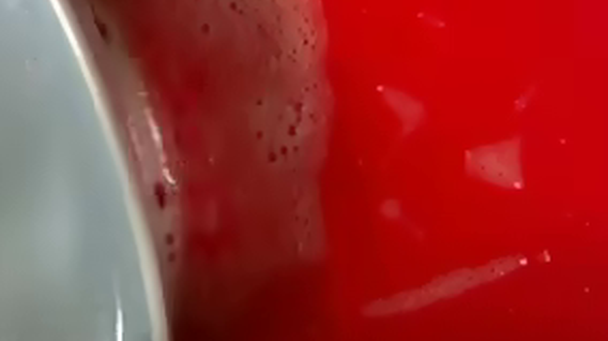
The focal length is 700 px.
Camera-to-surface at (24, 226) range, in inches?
3.6 inches.

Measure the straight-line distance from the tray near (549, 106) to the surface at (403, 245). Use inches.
0.9 inches.

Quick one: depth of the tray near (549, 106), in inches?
3.2 inches.

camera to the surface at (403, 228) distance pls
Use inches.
3.4 inches.

